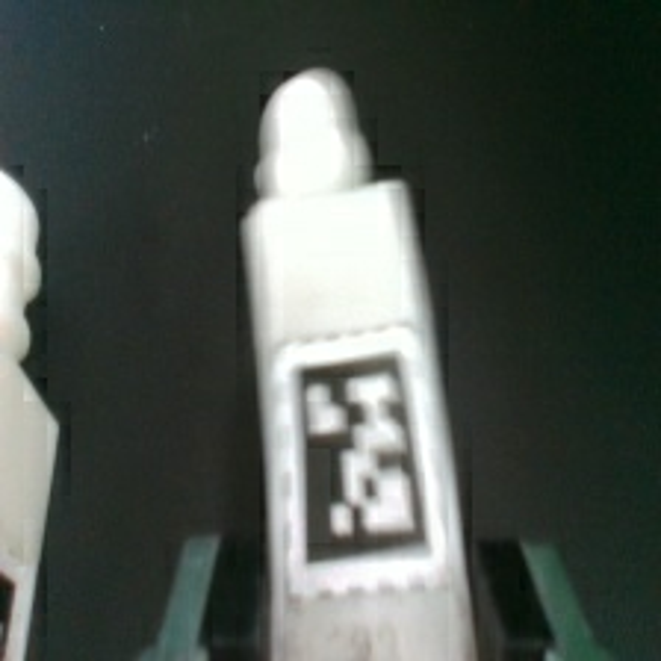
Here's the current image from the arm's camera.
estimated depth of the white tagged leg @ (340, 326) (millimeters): 91
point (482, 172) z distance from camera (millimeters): 135
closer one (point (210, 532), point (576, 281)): point (210, 532)
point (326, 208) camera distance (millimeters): 99
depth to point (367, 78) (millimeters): 145
